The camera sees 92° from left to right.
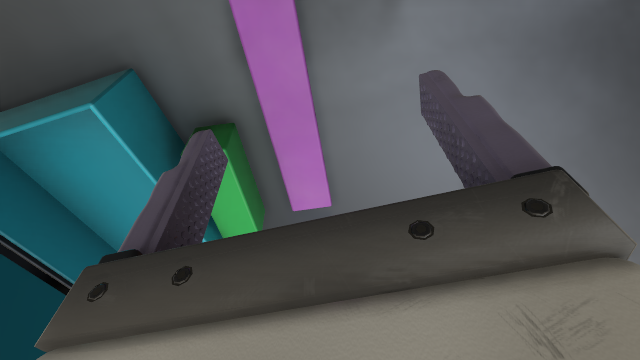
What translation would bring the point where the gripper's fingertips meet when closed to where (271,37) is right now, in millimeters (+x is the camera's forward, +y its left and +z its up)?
(29, 26, 53)

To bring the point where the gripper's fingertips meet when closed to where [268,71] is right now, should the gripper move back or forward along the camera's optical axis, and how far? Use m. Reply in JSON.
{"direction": "forward", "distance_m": 0.042}

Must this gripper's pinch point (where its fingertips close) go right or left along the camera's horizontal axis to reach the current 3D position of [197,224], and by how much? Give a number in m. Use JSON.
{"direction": "left", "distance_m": 0.045}

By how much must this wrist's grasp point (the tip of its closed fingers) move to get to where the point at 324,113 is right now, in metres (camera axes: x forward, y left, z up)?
(0.070, -0.005, 0.018)

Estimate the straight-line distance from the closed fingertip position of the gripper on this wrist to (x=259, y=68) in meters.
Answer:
0.066

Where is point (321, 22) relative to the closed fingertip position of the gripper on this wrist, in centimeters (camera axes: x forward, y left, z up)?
(3.2, -0.3, 6.4)

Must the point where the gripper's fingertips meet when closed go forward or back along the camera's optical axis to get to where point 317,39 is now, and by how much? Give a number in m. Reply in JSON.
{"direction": "forward", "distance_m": 0.038}

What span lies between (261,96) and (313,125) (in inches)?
1.57

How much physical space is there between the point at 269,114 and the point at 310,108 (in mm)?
28

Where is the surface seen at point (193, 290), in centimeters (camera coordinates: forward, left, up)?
(6.3, 2.5, -2.2)

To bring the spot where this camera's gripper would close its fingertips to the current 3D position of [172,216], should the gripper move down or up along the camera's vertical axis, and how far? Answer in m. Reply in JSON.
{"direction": "down", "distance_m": 0.041}

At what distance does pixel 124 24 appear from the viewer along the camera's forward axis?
0.590 ft

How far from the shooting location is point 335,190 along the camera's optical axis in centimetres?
26.7

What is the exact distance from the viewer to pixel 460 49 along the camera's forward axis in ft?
0.639

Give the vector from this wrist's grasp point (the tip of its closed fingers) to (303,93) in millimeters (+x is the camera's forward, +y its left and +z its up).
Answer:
(51, 8, 27)

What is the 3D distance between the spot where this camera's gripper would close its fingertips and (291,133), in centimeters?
7.3

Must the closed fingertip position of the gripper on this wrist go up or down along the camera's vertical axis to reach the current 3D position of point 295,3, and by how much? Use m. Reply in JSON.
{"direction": "up", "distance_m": 0.071}

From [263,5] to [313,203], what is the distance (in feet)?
0.497

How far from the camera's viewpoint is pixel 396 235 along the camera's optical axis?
0.197 ft

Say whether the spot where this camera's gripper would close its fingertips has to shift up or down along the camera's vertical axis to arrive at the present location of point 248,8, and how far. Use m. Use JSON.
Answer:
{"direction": "up", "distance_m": 0.065}
